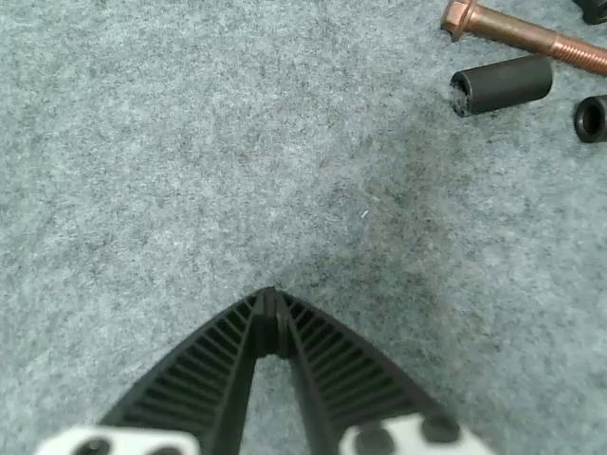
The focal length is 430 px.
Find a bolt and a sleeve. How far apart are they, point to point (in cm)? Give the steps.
Bolt: at (532, 37), depth ≈ 17.8 cm
Sleeve: at (503, 83), depth ≈ 16.5 cm
Gap in the image plane ≈ 3.0 cm
Depth gap = 17.8 - 16.5 = 1.3 cm
Straight-line distance = sqrt(gap in the image plane^2 + depth gap^2) = sqrt(3.0^2 + 1.3^2) = 3.3 cm
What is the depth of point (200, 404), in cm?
8.5
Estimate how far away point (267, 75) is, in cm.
18.6
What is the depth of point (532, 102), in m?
0.18
